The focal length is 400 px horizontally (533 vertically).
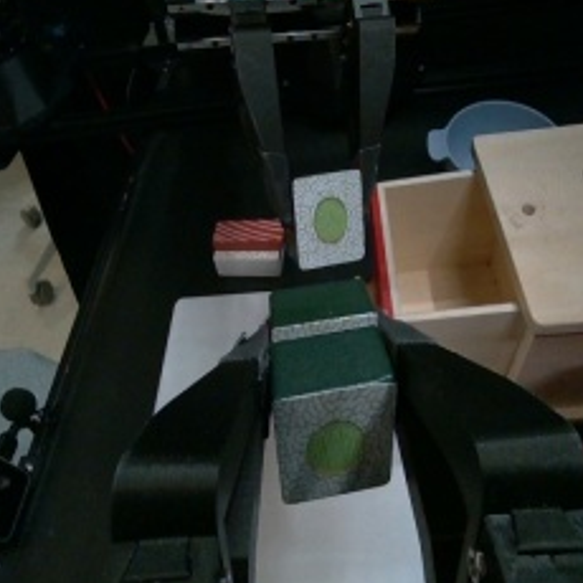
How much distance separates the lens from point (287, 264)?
1.393 ft

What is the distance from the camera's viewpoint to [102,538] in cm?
30.7

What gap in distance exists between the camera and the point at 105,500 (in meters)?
0.322

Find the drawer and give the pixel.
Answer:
[449, 247]

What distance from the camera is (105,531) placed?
310 millimetres
